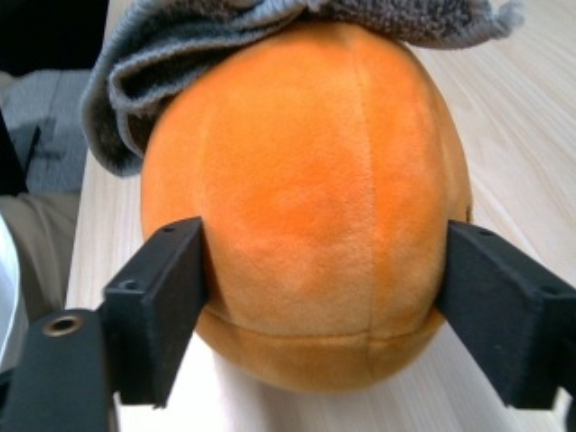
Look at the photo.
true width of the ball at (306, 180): 7.0 cm
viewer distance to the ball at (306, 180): 8.2 cm
